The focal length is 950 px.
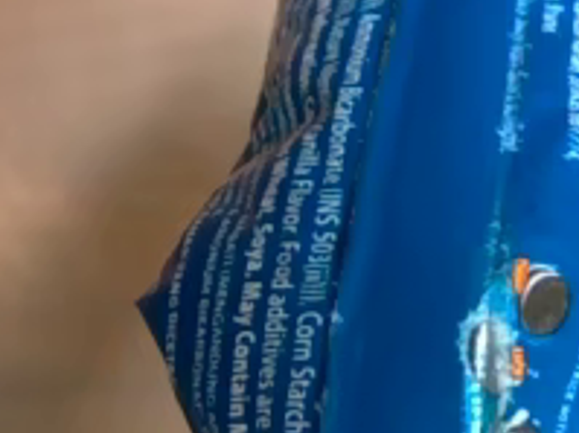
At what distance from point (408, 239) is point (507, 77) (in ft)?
0.056

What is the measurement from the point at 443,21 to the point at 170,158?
0.288m

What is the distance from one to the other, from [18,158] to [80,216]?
2.9cm

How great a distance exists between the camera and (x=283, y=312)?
0.265 ft

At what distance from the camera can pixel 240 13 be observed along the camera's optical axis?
0.363 meters

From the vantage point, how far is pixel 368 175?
0.263ft

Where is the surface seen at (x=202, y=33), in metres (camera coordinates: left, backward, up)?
(0.030, -0.363, 0.067)

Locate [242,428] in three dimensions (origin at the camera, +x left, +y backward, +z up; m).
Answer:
(0.004, -0.081, -0.018)

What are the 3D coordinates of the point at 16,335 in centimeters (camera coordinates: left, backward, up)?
(9.8, -36.6, -4.4)

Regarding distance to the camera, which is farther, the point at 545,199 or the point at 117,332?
the point at 117,332

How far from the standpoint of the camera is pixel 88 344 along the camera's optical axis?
0.367m

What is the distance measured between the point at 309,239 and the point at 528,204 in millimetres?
19

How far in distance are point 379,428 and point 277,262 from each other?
0.018 m

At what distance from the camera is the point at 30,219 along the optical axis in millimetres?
364

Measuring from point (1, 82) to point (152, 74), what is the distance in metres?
0.053

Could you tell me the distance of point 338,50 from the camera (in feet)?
0.290

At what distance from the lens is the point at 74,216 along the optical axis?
1.196 ft

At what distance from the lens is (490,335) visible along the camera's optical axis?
72 millimetres

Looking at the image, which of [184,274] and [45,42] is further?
[45,42]

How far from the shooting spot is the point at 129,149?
1.194ft
